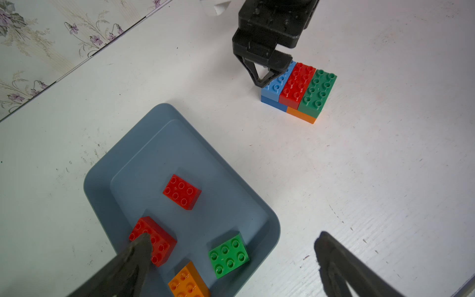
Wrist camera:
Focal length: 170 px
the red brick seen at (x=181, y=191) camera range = 25.3 centimetres.
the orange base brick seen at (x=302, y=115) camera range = 26.6 centimetres.
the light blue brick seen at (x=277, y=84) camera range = 25.5 centimetres.
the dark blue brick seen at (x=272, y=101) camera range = 28.1 centimetres.
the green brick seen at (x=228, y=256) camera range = 21.9 centimetres.
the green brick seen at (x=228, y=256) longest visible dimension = 4.9 centimetres.
